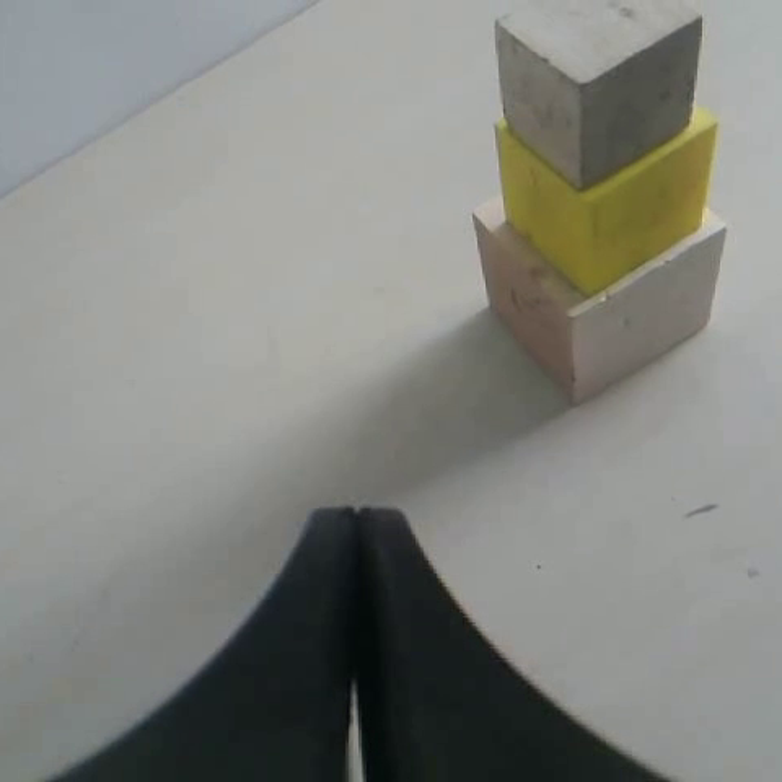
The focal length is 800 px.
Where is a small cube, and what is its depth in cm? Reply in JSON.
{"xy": [595, 72], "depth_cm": 26.0}
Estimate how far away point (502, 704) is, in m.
0.070
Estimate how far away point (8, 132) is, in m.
0.586
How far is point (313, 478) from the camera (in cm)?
42.2
